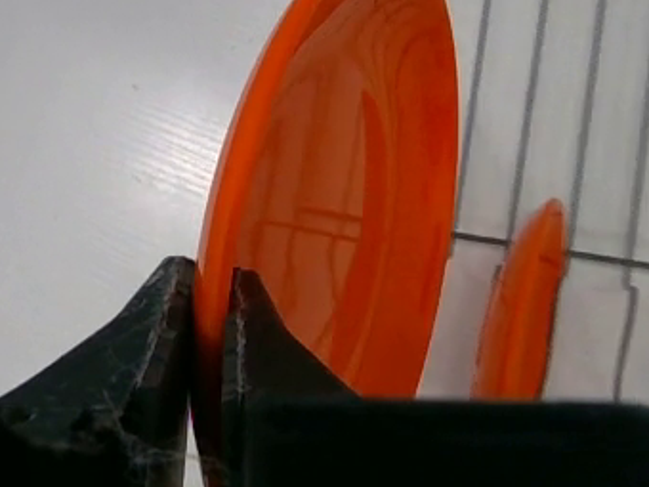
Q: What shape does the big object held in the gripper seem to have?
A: round and shallow, seen at an angle
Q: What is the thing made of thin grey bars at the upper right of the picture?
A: a wire rack
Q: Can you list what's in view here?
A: An orange plate held by dark gripper fingers, another orange dish-like item, a wire rack and a white surface.
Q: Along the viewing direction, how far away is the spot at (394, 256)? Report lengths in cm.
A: 23.6 cm
